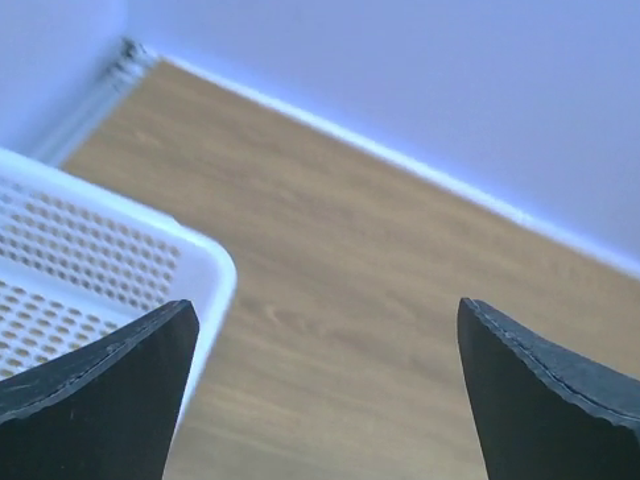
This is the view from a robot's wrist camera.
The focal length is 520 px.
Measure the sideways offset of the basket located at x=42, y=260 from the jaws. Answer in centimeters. 24.6 cm to the left.
